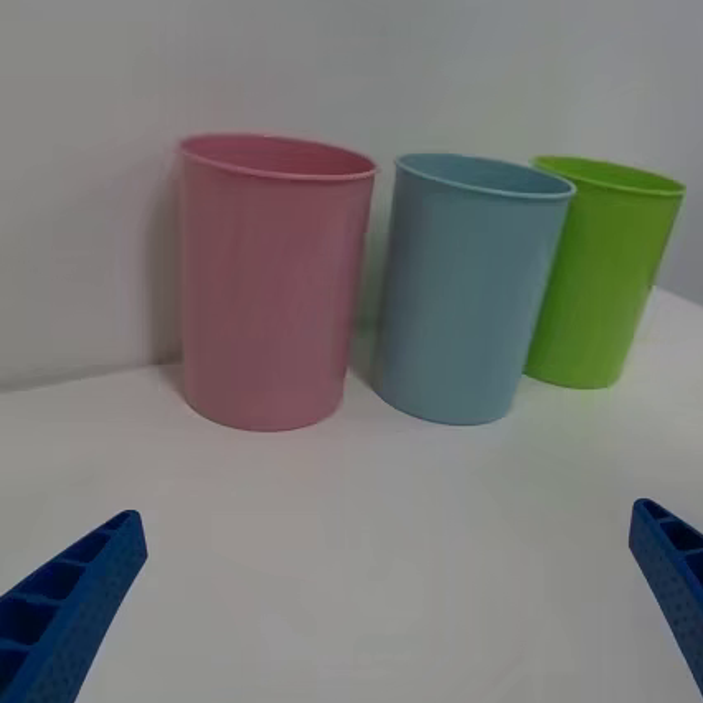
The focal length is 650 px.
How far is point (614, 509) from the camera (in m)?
0.51
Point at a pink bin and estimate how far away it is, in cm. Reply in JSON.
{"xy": [273, 283], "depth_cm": 49.9}
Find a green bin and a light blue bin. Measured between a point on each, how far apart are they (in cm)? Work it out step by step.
Green bin: at (596, 273), depth: about 64.8 cm
Light blue bin: at (472, 289), depth: about 55.0 cm
Offset across the image: about 13.8 cm
Depth offset = 64.8 - 55.0 = 9.8 cm
Distance = sqrt(offset across the image^2 + depth offset^2) = sqrt(13.8^2 + 9.8^2) = 16.9 cm
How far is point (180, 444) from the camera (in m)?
0.52
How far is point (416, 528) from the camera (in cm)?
46.2
